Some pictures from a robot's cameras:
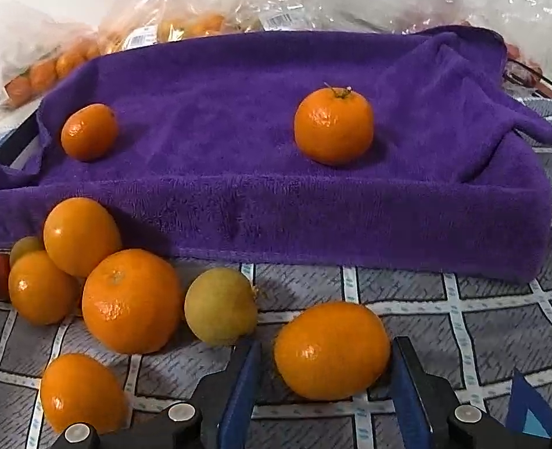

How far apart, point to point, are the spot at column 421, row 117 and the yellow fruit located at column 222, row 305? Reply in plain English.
roughly 0.177 m

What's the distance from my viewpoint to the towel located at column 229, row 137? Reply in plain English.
0.216 m from the camera.

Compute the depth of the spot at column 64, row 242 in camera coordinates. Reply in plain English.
About 0.123 m.

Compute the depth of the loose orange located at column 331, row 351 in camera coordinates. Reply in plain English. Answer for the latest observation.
Close to 0.095 m.

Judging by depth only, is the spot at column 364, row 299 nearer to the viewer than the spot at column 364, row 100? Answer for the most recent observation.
Yes

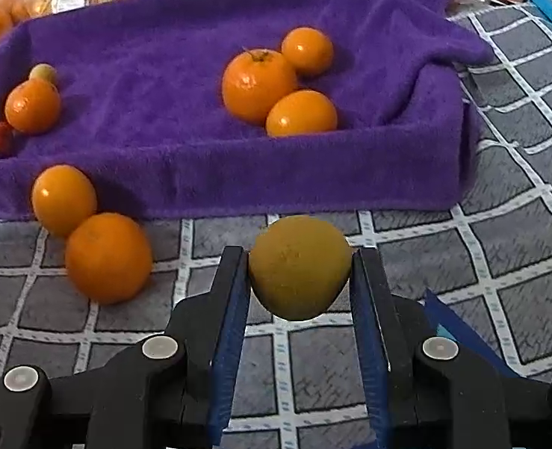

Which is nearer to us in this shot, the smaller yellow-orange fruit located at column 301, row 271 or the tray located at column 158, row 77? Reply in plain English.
Going with the smaller yellow-orange fruit.

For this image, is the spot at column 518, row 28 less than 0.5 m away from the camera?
Yes

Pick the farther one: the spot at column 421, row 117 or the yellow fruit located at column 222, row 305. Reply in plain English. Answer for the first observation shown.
That's the spot at column 421, row 117.

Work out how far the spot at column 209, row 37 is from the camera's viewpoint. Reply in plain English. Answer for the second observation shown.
Estimated at 0.331 m.

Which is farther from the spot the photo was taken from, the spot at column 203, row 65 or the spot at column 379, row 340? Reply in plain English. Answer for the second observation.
The spot at column 203, row 65, I'd say.

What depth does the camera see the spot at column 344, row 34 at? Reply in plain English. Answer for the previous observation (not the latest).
0.264 m or so.

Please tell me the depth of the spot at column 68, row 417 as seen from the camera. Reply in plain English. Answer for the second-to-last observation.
Close to 0.089 m.

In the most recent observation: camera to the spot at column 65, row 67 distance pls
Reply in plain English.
Its depth is about 0.339 m.

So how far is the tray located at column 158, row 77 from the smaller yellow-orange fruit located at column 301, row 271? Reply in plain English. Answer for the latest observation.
Close to 0.243 m.

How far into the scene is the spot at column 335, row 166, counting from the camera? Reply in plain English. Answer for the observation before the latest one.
0.183 m or so.

